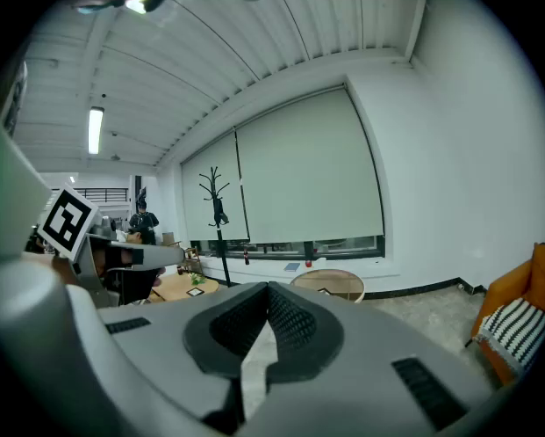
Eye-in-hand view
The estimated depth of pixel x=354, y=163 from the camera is 1255 mm.
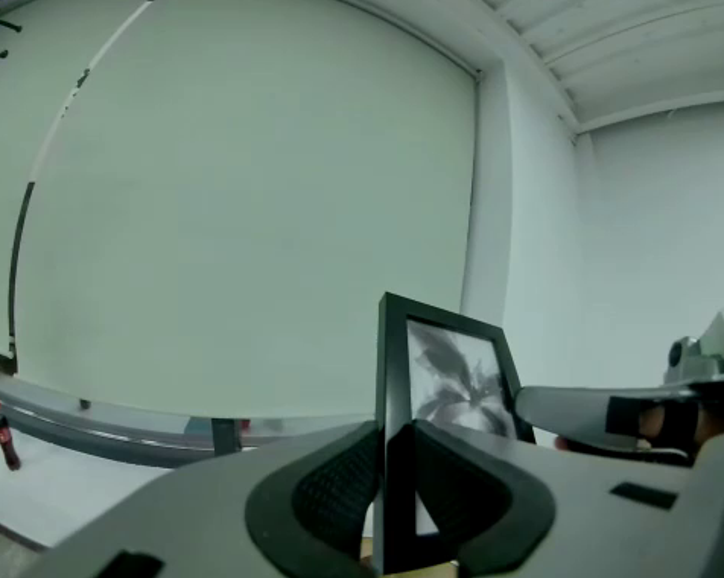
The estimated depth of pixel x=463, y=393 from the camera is 121 mm.
